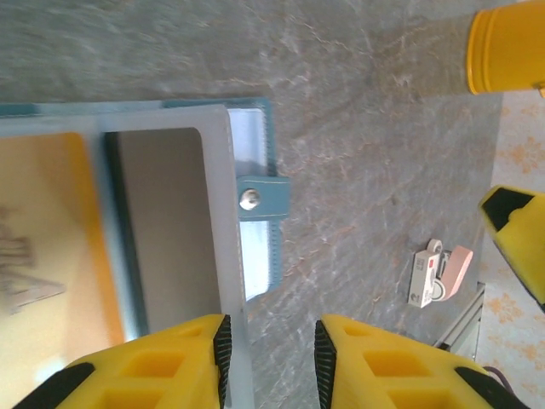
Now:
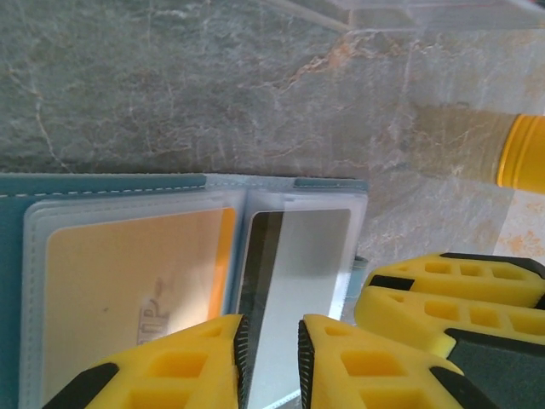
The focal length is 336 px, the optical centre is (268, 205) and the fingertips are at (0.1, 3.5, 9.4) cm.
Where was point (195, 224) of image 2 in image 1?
[26, 149]
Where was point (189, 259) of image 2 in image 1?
[35, 182]
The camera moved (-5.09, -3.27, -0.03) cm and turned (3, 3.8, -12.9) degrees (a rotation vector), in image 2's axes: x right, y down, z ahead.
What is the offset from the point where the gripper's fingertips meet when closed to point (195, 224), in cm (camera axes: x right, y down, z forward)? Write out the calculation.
Match in image 1: (26, 149)
Lens distortion: small
With the camera's turn undone = (26, 149) rotated by (-3, -3.8, 12.9) degrees = (12, 107)
Parallax in x = 12 − 195 = -183 px
Pixels from centre = 12 − 268 = -256 px
Depth = (focal length × move right − pixels from centre × move ahead) / parallax = (336 × (-5.09) − (-256) × (-0.03)) / (-183) = (-1710.24 − 7.68) / (-183) = -1717.92 / (-183) = 9.4 cm
Right of the camera = (x − centre x) × depth / focal length = (195 − 268) × 9.4 / 336 = -2.0 cm
Down from the camera = (y − centre y) × depth / focal length = (224 − 205) × 9.4 / 336 = 0.5 cm
Offset = (right, down, depth) − fingertips = (-2.0, 0.5, 9.4) − (0.1, 3.5, 9.4) = (-2.1, -3.0, 0.0) cm
Would the fingertips close on that exact spot? no
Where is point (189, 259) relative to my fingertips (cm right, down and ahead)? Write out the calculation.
Match in image 1: (35, 182)
Lens distortion: small
With the camera's turn undone = (35, 182) rotated by (-3, -3.8, 12.9) degrees = (12, 143)
Parallax in x = 12 − 189 = -177 px
Pixels from centre = 12 − 268 = -256 px
Depth = (focal length × move right − pixels from centre × move ahead) / parallax = (336 × (-5.09) − (-256) × (-0.03)) / (-177) = (-1710.24 − 7.68) / (-177) = -1717.92 / (-177) = 9.7 cm
Right of the camera = (x − centre x) × depth / focal length = (189 − 268) × 9.7 / 336 = -2.3 cm
Down from the camera = (y − centre y) × depth / focal length = (259 − 205) × 9.7 / 336 = 1.6 cm
Offset = (right, down, depth) − fingertips = (-2.3, 1.6, 9.7) − (0.1, 3.5, 9.4) = (-2.4, -1.9, 0.3) cm
Would the fingertips close on that exact spot? maybe
